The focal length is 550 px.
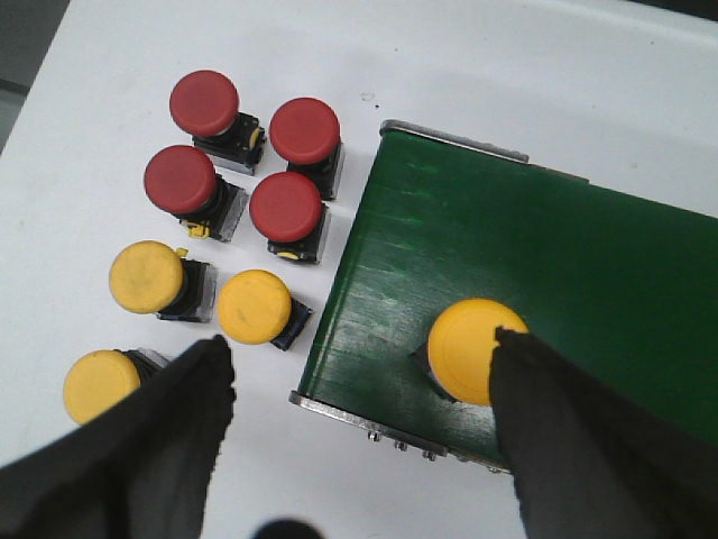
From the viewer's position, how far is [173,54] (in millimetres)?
396

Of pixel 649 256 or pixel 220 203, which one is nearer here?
pixel 649 256

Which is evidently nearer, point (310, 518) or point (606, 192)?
point (606, 192)

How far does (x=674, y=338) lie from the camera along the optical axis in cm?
27.2

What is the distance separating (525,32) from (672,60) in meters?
0.10

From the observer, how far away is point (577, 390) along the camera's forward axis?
0.09m

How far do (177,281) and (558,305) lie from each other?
195 mm

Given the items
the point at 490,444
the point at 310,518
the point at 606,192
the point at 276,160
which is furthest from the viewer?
the point at 276,160

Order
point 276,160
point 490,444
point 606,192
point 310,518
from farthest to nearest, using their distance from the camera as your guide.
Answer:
1. point 276,160
2. point 310,518
3. point 606,192
4. point 490,444

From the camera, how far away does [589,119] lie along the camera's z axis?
0.37 metres

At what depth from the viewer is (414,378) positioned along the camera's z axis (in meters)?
0.27

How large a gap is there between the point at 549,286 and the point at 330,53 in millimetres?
224

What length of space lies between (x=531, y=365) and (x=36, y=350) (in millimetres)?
352

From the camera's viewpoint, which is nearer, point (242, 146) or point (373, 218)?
point (373, 218)

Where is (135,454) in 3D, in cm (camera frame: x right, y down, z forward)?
(-3.0, 2.8, 7.5)

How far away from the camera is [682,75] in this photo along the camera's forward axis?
37.4cm

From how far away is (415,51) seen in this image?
15.26 inches

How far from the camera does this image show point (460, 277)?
0.929 feet

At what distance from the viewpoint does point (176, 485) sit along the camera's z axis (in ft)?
0.29

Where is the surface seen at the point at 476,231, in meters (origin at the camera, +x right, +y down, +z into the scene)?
(0.061, -0.007, 0.288)

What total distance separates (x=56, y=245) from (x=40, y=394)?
9.6 centimetres

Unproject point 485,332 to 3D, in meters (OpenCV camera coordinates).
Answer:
(0.051, 0.036, 0.222)

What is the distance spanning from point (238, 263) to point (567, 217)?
204mm
